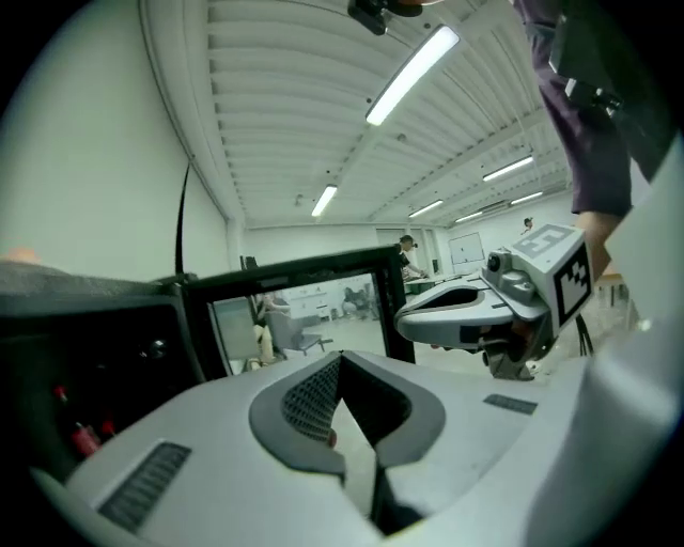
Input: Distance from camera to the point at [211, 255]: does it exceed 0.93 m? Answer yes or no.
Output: Yes
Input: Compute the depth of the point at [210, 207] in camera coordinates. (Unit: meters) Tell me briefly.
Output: Approximately 2.0 m.
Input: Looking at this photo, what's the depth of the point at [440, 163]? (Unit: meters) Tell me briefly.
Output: 2.7 m, roughly.
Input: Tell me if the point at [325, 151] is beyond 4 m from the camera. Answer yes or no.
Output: No
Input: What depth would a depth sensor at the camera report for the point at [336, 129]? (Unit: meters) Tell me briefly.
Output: The depth is 1.8 m.
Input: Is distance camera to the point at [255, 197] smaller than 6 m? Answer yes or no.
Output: Yes
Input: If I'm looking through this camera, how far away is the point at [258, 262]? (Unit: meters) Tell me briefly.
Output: It's about 3.7 m away.
